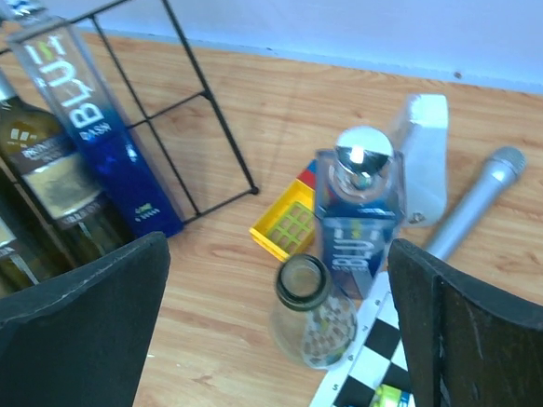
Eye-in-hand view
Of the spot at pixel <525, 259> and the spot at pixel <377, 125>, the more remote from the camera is the spot at pixel <377, 125>.
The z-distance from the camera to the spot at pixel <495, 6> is 20.0 inches.
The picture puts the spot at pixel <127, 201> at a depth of 19.5 inches.
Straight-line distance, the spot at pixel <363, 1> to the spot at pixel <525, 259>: 16.3 inches.
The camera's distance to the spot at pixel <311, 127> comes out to 23.9 inches.
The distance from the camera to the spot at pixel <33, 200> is 18.7 inches.
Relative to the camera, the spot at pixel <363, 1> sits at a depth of 22.0 inches.
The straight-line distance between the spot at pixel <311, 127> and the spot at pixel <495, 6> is 11.6 inches.
